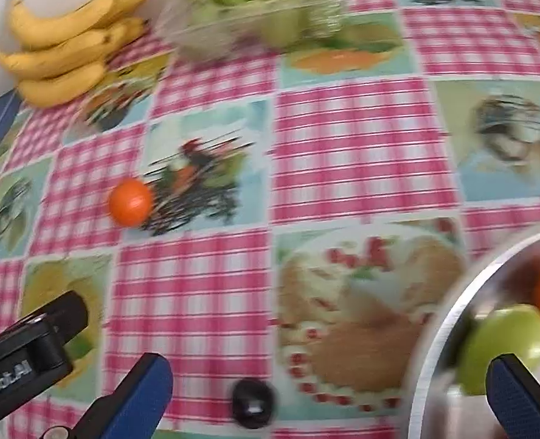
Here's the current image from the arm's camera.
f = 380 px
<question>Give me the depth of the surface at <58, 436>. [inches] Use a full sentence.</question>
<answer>Relative to the camera, the surface at <58, 436> sits at a depth of 2.7 inches.</answer>
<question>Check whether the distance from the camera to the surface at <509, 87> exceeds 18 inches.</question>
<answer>No.</answer>
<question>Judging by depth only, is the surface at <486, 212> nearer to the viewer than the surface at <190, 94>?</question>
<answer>Yes.</answer>
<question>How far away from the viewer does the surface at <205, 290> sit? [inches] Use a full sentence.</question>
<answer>Relative to the camera, the surface at <205, 290> sits at a depth of 9.2 inches.</answer>
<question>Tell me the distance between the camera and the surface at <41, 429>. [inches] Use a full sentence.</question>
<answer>The camera's distance to the surface at <41, 429> comes out to 8.7 inches.</answer>
